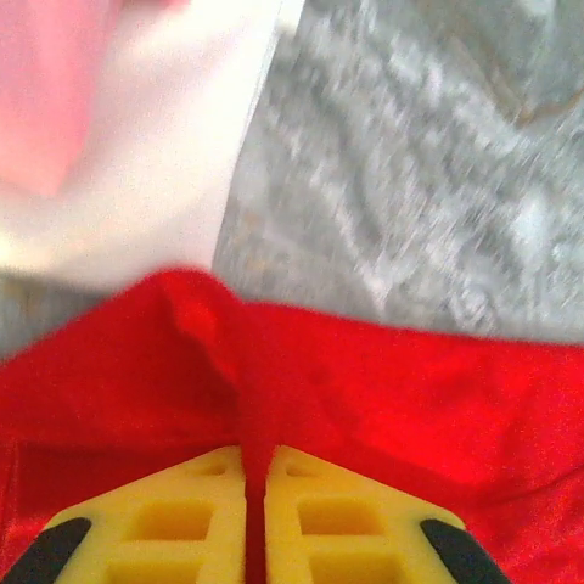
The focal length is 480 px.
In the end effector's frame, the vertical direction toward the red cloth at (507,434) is down.
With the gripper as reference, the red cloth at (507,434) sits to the right.
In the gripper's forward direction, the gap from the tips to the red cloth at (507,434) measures 39 millimeters.
